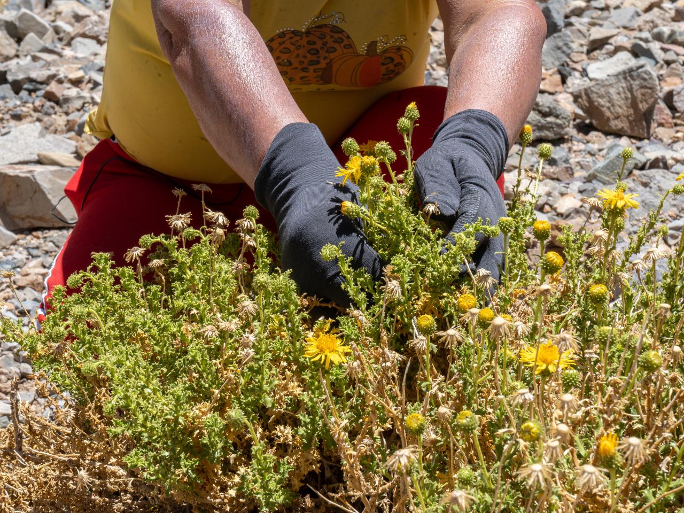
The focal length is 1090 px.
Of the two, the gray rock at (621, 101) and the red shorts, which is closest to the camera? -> the red shorts
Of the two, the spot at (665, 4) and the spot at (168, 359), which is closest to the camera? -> the spot at (168, 359)
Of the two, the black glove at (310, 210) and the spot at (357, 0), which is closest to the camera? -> the black glove at (310, 210)
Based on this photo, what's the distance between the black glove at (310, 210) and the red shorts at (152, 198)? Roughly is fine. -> approx. 1 foot
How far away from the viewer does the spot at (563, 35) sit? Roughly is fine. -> approx. 7 feet
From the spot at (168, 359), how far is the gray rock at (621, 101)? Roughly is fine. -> approx. 4 feet
